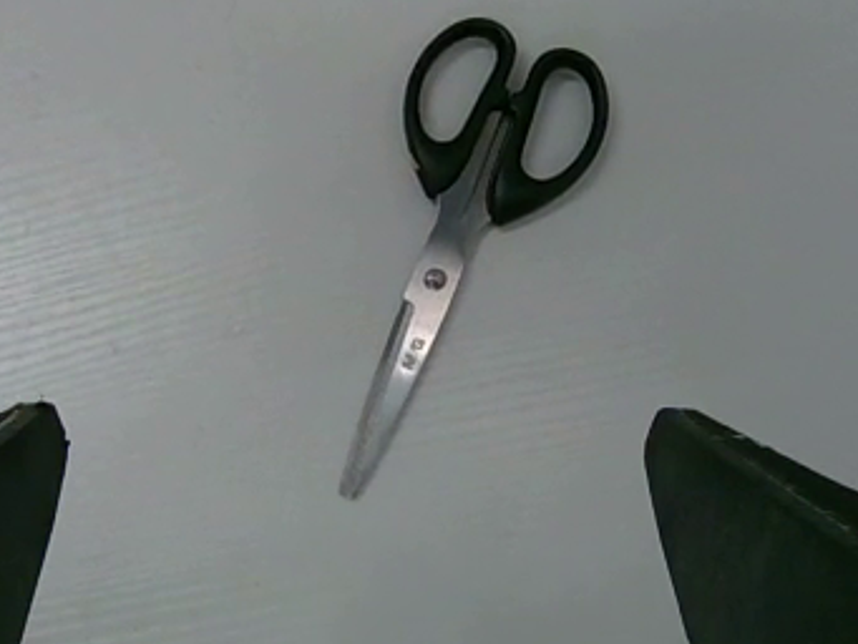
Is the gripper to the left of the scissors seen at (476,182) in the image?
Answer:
yes
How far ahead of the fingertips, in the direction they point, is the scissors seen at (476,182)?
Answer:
approximately 150 mm
